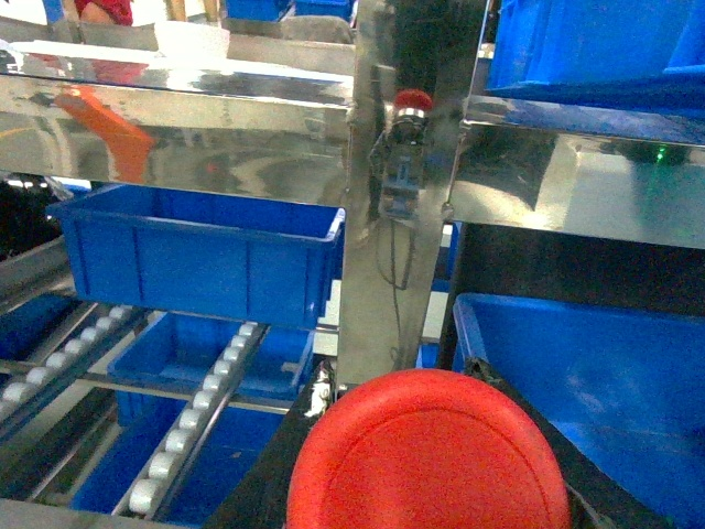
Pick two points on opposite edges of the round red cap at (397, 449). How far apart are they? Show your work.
Physical span ≈ 3.5 cm
Opposite edges: (301, 449), (551, 449)
Span in pixels = 551 - 301 = 250 px
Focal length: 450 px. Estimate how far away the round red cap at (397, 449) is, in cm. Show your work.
Distance from the camera = focal length · physical span / span in pixels = 450 · 3.5 / 250 = 6.3 cm
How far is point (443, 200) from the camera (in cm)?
16.1
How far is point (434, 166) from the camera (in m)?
0.15
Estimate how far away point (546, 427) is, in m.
0.07
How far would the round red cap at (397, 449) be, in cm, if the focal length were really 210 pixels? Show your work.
Distance from the camera = focal length · physical span / span in pixels = 210 · 3.5 / 250 = 2.9 cm
